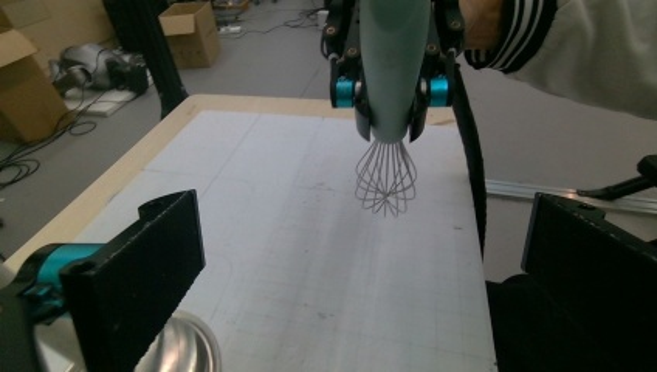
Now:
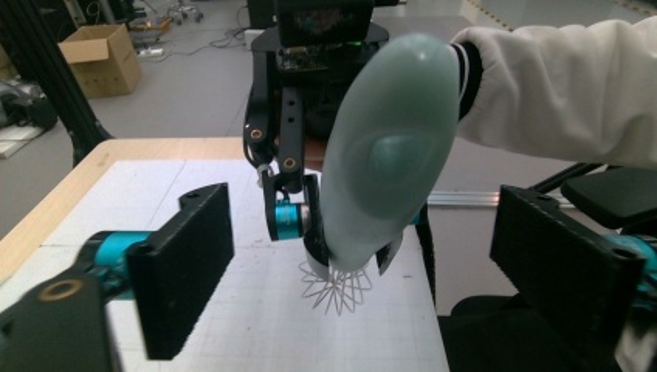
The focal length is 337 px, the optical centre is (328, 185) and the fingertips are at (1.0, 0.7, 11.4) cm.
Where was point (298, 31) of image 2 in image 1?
out of view
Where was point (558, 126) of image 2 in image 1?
[635, 73]
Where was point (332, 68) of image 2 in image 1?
out of view
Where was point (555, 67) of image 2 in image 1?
[641, 10]
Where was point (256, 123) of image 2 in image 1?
[332, 22]
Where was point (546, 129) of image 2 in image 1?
[620, 76]
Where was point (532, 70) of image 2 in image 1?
[611, 10]
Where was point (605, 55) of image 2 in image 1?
out of view
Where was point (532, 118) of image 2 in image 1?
[605, 63]
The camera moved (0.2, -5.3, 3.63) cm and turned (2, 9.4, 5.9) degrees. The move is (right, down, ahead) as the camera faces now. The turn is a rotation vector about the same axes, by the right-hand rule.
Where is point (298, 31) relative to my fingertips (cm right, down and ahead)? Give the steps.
Match in image 1: out of view, so can't triangulate
Depth by eye ~ 15.6 cm
Right of the camera = (x - centre x) * depth / focal length = (298 - 328) * 15.6 / 337 = -1.4 cm
Down from the camera = (y - centre y) * depth / focal length = (31 - 185) * 15.6 / 337 = -7.1 cm
Offset = (right, down, depth) - fingertips = (-1.4, -7.1, 15.6) - (1.0, 0.7, 11.4) = (-2.4, -7.8, 4.2) cm
Would closing now pinch that exact spot? no
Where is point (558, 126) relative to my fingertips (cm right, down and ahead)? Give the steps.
Match in image 1: (635, 73)
Lens distortion: small
Without the rotation = (635, 73) rotated by (-2, -9.4, -5.9) degrees = (533, 74)
Disparity in y = 74 - 126 = -52 px
Pixels from centre = 74 - 185 = -111 px
Depth = (focal length * move down - pixels from centre * move ahead) / disparity = (337 * (-5.3) - (-111) * 3.63) / (-52) = (-1786.1 - (-402.93)) / (-52) = -1383.17 / (-52) = 26.6 cm
Right of the camera ~ 18.3 cm
Down from the camera ~ -4.8 cm
Offset = (right, down, depth) - fingertips = (18.3, -4.8, 26.6) - (1.0, 0.7, 11.4) = (17.3, -5.5, 15.2) cm
Would closing now pinch that exact spot? no
